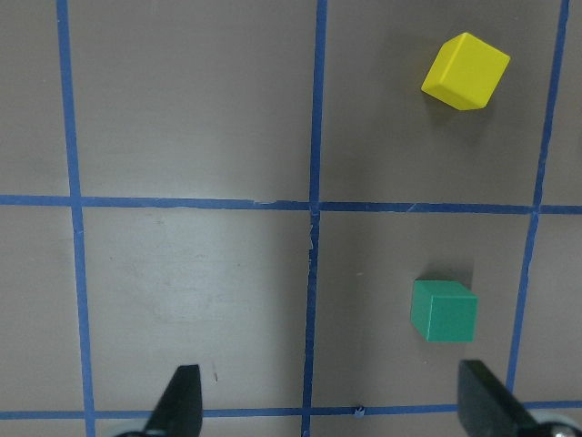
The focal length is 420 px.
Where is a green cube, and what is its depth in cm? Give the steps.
Pixel: (443, 313)
Opposite edges: (411, 311), (476, 311)
Size in pixels = 476 − 411 = 65 px
Actual size ≈ 6.8 cm
Distance from the camera = focal length × actual size / size in pixels = 420 × 6.8 / 65 = 43.9 cm
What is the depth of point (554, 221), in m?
0.464
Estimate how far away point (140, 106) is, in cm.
40.8
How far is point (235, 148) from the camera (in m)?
0.423
